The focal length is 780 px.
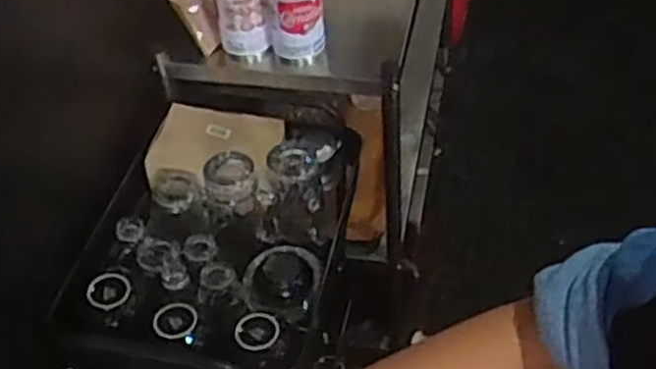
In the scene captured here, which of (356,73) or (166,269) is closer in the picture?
(166,269)

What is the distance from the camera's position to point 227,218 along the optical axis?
1001 mm

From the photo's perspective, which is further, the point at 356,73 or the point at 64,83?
the point at 356,73

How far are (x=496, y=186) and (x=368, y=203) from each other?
690 mm

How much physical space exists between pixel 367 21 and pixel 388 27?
4.0 centimetres

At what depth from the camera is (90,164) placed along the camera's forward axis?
3.333ft

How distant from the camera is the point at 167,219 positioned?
3.244ft

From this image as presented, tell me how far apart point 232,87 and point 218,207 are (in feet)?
0.59

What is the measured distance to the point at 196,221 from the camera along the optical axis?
99.9cm

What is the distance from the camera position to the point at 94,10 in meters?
0.97

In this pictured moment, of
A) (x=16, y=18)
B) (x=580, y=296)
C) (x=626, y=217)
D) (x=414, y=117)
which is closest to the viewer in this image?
(x=580, y=296)

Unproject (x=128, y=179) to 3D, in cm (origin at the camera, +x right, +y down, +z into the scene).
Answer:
(-26.6, -0.7, 103.3)

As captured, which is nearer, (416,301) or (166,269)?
(166,269)

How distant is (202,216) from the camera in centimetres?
100.0

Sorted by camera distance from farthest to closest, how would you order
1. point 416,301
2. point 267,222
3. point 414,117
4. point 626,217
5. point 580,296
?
point 626,217, point 414,117, point 416,301, point 267,222, point 580,296

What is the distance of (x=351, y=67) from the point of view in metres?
1.33

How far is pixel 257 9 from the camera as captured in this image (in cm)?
102.0

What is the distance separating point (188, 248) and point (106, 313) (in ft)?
0.40

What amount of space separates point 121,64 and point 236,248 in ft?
0.95

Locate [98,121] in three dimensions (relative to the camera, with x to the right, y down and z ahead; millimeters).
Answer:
(-302, -83, 1020)

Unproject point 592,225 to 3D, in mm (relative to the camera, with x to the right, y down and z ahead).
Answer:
(708, 109, 2081)

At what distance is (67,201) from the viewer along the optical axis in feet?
3.21

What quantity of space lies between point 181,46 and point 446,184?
3.417 ft
